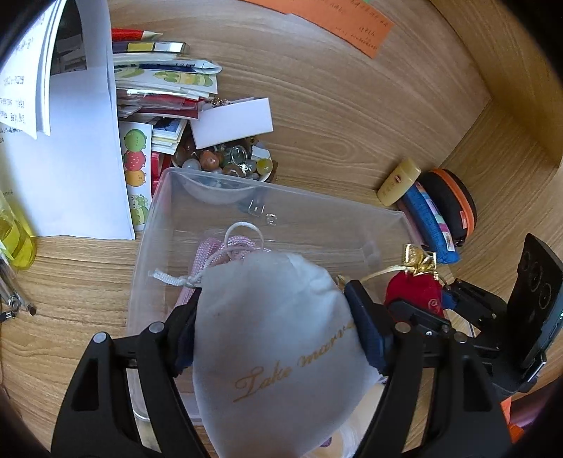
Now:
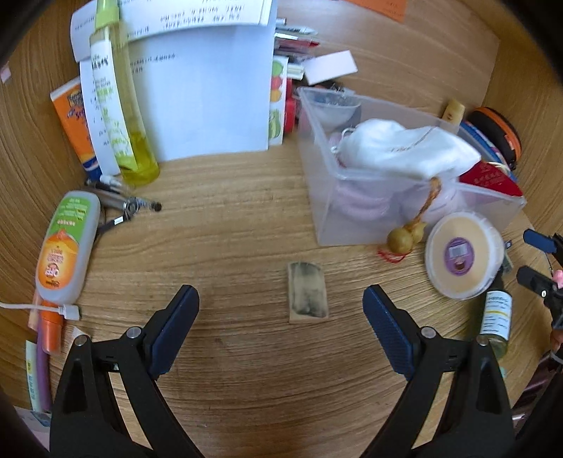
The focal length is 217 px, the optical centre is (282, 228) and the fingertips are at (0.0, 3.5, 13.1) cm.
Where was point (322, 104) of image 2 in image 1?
[204, 186]
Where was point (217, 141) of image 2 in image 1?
[81, 225]
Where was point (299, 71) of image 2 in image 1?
[170, 142]
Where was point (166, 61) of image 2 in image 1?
[22, 137]
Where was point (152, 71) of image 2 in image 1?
[12, 143]
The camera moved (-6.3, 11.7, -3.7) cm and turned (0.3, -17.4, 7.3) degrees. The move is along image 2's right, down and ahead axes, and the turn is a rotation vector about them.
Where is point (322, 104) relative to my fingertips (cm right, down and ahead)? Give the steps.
In image 1: (204, 186)
Lens distortion: too large to triangulate
Depth by eye ≈ 22.4 cm
Right of the camera ≈ 4.8 cm
Down from the camera ≈ -14.6 cm
Offset = (right, down, depth) − fingertips = (4.8, -14.6, 22.4) − (0.0, 3.5, 13.1) = (4.8, -18.1, 9.3) cm
Would closing now pinch that exact spot? no
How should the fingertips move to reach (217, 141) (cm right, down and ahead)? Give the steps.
In image 1: (81, 225)
Lens distortion: too large to triangulate
Depth by eye ≈ 22.2 cm
Right of the camera ≈ -7.3 cm
Down from the camera ≈ -9.8 cm
Offset = (right, down, depth) − fingertips = (-7.3, -9.8, 22.2) − (0.0, 3.5, 13.1) = (-7.3, -13.3, 9.1) cm
Would closing now pinch that exact spot? no
